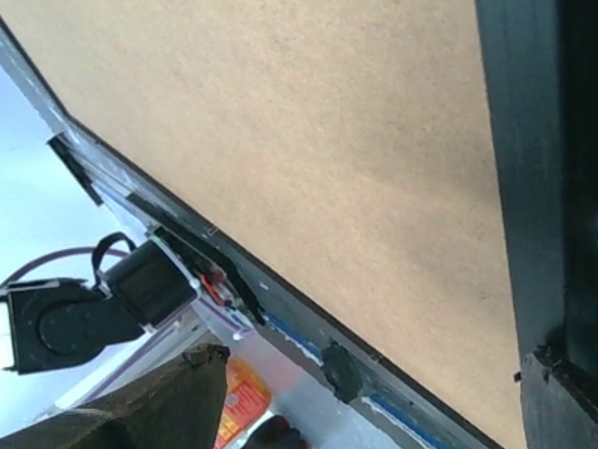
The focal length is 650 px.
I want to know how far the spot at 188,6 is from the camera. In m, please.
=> Somewhere near 0.196 meters.
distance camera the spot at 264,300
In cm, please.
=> Estimated at 47.2 centimeters.
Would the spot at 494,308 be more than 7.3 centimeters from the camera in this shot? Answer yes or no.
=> yes
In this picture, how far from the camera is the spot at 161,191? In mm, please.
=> Estimated at 398 millimeters.
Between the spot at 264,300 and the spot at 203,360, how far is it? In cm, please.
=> About 33.8 centimeters apart.
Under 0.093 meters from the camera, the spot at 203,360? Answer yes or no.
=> no
